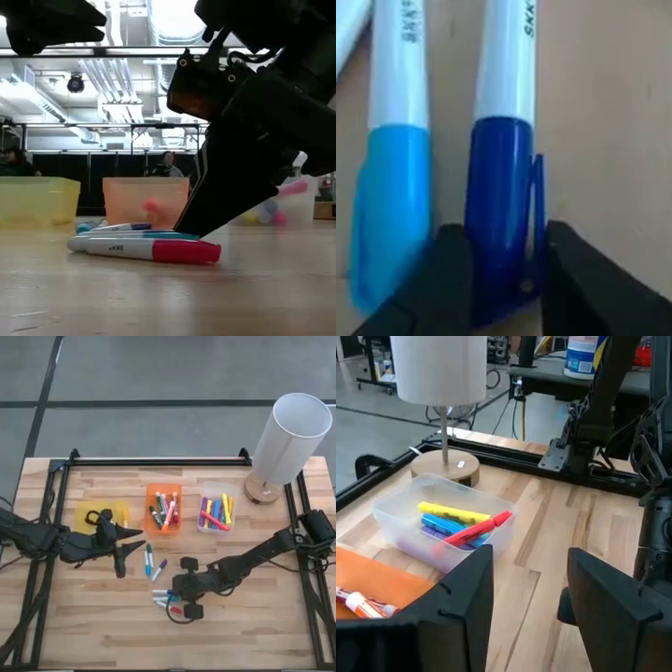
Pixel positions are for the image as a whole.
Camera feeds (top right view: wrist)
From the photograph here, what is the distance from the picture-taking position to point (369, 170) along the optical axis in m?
0.10

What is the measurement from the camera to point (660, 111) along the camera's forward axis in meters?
0.12

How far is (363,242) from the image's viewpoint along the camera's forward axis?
10.0 centimetres

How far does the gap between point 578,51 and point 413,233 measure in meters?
0.05

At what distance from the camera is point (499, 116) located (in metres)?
0.11

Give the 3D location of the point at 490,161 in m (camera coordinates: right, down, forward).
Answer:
(-0.003, -0.001, 0.103)

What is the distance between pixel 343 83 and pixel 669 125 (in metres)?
0.07

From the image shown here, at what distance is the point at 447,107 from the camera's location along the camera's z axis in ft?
0.39

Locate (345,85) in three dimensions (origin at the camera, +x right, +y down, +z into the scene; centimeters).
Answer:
(-3.4, -1.8, 11.8)

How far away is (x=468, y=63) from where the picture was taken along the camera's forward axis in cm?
12.0

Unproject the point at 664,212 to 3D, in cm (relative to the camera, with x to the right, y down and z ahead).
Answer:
(3.1, 0.9, 11.3)

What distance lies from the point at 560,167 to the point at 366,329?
59 millimetres

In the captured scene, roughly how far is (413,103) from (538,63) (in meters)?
0.03

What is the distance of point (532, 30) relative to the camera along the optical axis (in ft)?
0.38

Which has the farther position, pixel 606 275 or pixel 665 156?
pixel 665 156

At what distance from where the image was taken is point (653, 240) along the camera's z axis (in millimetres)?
111

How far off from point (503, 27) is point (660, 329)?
2.64 inches

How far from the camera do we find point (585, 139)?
4.59 inches

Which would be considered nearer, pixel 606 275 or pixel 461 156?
pixel 606 275
